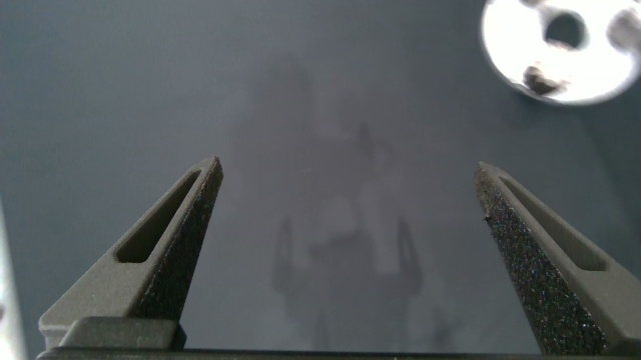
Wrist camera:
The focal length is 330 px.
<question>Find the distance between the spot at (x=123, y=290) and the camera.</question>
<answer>0.069 meters.</answer>
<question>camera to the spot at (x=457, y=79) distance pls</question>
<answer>0.315 meters.</answer>
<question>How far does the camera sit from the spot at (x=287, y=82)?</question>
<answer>0.321 meters.</answer>
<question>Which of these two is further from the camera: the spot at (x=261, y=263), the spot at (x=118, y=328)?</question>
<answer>The spot at (x=261, y=263).</answer>
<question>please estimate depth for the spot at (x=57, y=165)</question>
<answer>0.320 meters.</answer>
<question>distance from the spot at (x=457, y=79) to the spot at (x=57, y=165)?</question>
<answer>0.403 meters.</answer>
